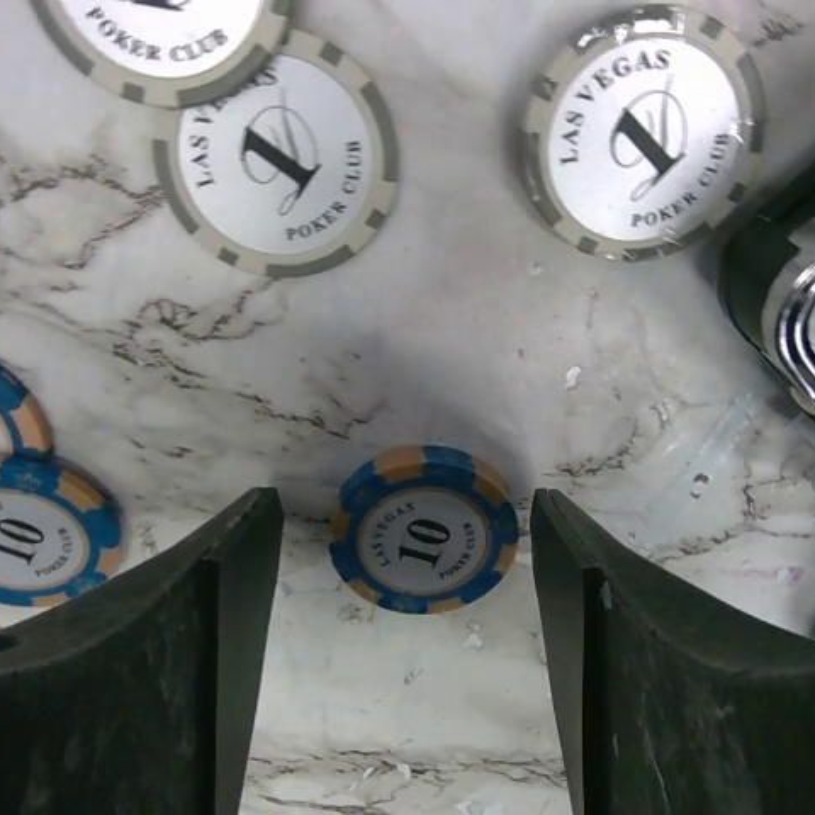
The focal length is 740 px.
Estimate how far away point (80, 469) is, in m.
0.149
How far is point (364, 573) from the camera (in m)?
0.158
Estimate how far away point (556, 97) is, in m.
0.116
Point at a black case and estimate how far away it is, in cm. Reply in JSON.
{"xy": [803, 289], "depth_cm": 10.5}
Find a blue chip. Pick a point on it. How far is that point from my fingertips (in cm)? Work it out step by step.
Where the fingertips would meet: pixel (409, 505), depth ≈ 14.9 cm
Blue chip: pixel (423, 522), depth ≈ 15.3 cm
Forward = object depth − fingertip depth = 15.3 − 14.9 = 0.4 cm
Right of the fingertips ≈ 0.3 cm
Down from the fingertips ≈ 0.4 cm
Distance = √(forward² + right² + down²) = √(0.4² + 0.3² + 0.4²) = 0.6 cm
